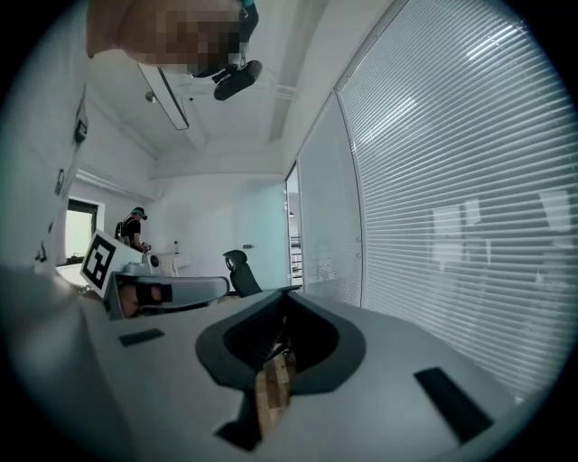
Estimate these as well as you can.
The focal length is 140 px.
From this vantage point, how far off is the spot at (309,291) (cm)?
163 centimetres
depth from camera for the spot at (278,278)
Use cm.
271 centimetres
Is the spot at (188,213) more remote from the camera than the spot at (383,114)?
Yes
How much distance separates the camera from the spot at (264,272) (cm)?
267 centimetres
In this picture, how far from the camera is the spot at (247,203) (cm)?
271 centimetres
Find the distance between the spot at (326,292) and the camera. Use cm.
119 centimetres
